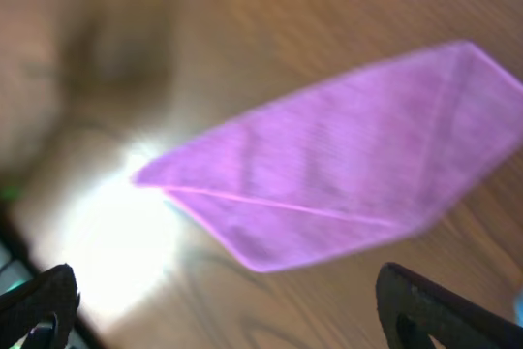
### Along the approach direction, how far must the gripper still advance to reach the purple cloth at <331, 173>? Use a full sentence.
Along where the gripper points, the separation between its tips and the purple cloth at <331, 173> is 22.3 centimeters.

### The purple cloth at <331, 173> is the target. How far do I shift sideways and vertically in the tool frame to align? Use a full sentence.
In the end effector's frame, pointing the fingers straight at the purple cloth at <331, 173> calls for a shift of 11.2 centimeters to the right and 6.3 centimeters down.

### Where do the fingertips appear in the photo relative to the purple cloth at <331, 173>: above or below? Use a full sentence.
The fingertips appear below the purple cloth at <331, 173> in the photo.

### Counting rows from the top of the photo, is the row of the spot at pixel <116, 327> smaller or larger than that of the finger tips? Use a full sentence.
The row number is larger for the spot at pixel <116, 327>.

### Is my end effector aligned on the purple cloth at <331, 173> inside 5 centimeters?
No

